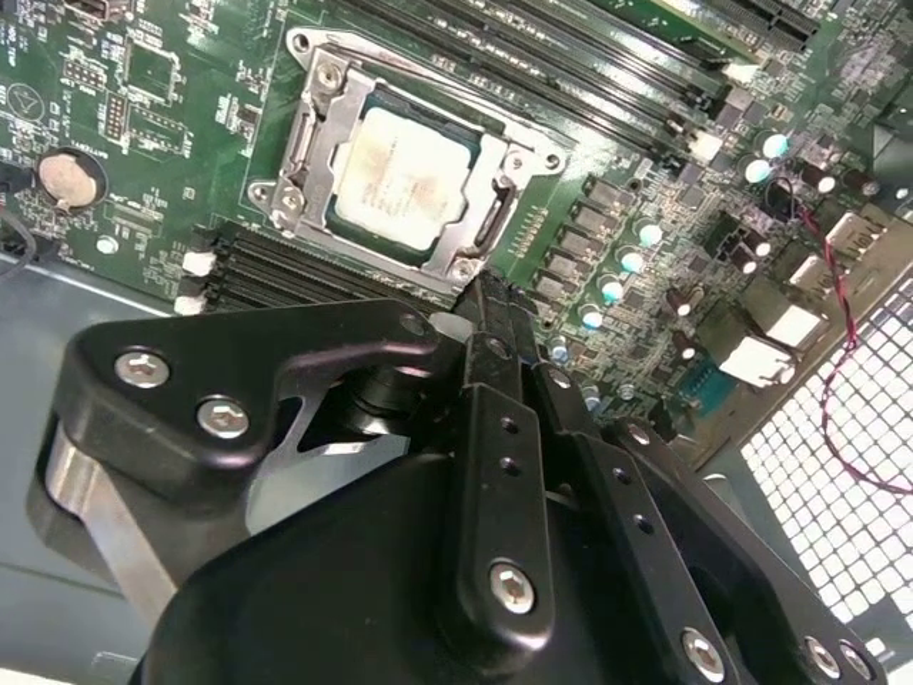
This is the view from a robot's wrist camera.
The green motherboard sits 184 millimeters from the camera.
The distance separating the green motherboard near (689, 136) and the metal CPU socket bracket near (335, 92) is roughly 117 millimeters.
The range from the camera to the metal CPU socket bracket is 187 millimeters.
